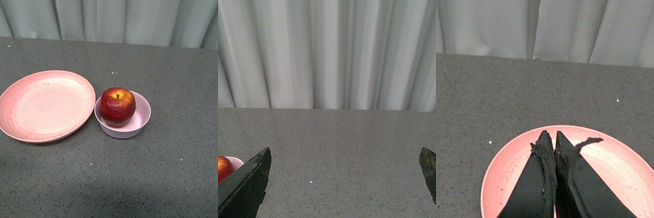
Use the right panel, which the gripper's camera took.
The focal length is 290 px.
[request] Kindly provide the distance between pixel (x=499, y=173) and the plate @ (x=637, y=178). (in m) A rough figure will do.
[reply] 0.18 m
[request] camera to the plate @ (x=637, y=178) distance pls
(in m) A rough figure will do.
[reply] 0.40 m
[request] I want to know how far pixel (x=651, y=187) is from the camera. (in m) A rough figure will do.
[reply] 0.39 m
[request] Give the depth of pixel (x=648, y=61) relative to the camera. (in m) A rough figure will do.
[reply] 0.66 m
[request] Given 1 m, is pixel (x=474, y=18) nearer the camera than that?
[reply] yes
